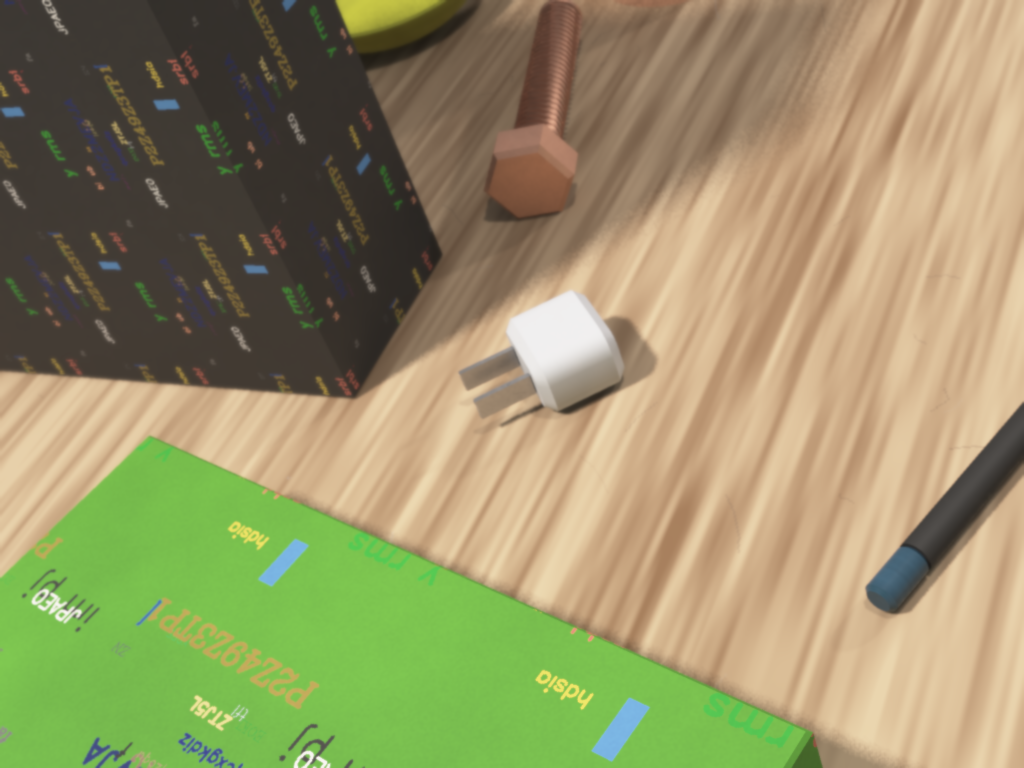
closer one? the plug at column 550, row 357 / the spot at column 239, row 407
Answer in a sentence. The plug at column 550, row 357 is in front.
If you measured straight from the plug at column 550, row 357 to the bolt at column 536, row 137 with a ruler, what would you get? A rough figure will do. Tell me briefly. Approximately 9 cm.
How far do you reckon the spot at column 805, row 499 is from the spot at column 239, row 407? A rough figure will do. Tell me briefly. Best guess: 17 cm.
Depth order question: does the bolt at column 536, row 137 come after the spot at column 805, row 499 going away from the camera? yep
What's the camera depth reading for the spot at column 537, row 329? A rough figure will do. Answer in a sentence. It's 35 cm away.
Depth of the spot at column 499, row 70 from the viewer? A rough figure will do. Answer in a sentence. I'd estimate 49 cm.
Can you measure the spot at column 537, row 329 to the spot at column 499, row 70? A rough figure will do. Tell me briefly. Approximately 17 cm.
